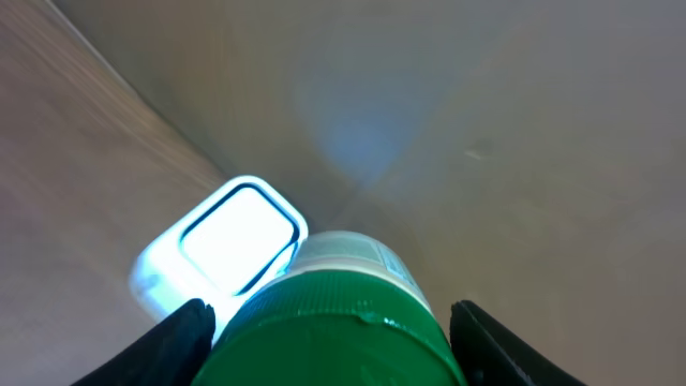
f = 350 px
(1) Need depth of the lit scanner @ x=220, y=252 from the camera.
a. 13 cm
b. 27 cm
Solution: b. 27 cm
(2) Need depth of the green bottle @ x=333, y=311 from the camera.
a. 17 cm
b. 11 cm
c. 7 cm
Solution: c. 7 cm
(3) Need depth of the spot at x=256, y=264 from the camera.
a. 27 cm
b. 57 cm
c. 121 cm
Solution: a. 27 cm
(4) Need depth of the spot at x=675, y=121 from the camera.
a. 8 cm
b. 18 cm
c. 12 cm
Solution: b. 18 cm
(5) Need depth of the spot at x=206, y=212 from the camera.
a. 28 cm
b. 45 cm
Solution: a. 28 cm
